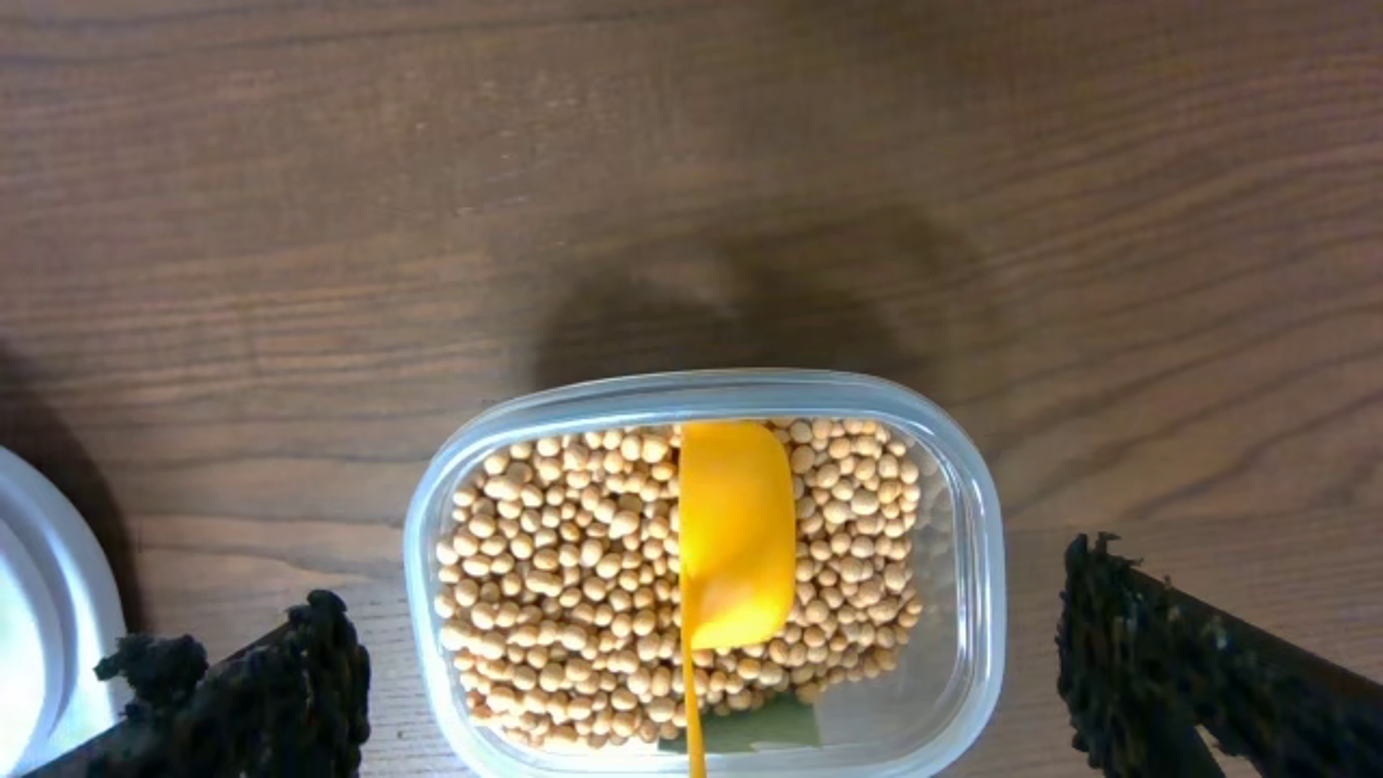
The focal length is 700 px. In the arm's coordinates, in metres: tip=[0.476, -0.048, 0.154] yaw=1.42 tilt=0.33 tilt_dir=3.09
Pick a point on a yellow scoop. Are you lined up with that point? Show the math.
Yellow scoop: at (737, 476)
Going straight down, the gripper lands at: (699, 474)
Offset right in the picture ≈ 0.011 m
Offset up in the picture ≈ 0.000 m
Picture right, in the arm's axes = (cos(yaw), sin(yaw)) = (cos(1.42), sin(1.42)) = (0.150, 0.989)
Picture up, in the arm's axes = (-sin(yaw), cos(yaw)) = (-0.989, 0.150)
Move = offset right · picture right + offset up · picture up = 0.011 · (0.150, 0.989) + 0.000 · (-0.989, 0.150) = (0.002, 0.011) m
New position = tip + move = (0.476, -0.048) + (0.002, 0.011) = (0.478, -0.037) m
Length of the move = √(0.002² + 0.011²) = 0.011 m
Lined up (within 0.02 m)? 0.011 < 0.02, so yes
